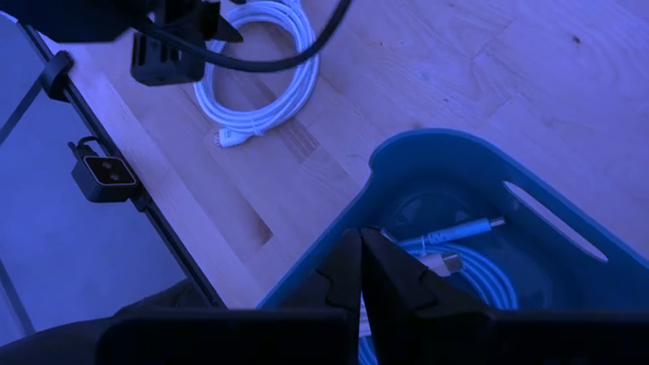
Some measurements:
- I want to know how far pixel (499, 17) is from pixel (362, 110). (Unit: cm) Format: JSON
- {"answer_cm": 13.2}
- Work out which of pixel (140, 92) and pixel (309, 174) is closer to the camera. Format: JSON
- {"answer": "pixel (309, 174)"}
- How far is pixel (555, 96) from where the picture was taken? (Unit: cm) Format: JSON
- {"answer_cm": 24.9}
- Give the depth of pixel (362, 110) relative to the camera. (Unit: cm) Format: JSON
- {"answer_cm": 29.7}
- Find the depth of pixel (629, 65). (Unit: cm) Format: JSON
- {"answer_cm": 23.4}
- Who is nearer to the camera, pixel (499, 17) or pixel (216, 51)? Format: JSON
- {"answer": "pixel (499, 17)"}
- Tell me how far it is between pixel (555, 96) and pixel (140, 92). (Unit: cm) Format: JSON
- {"answer_cm": 42.0}
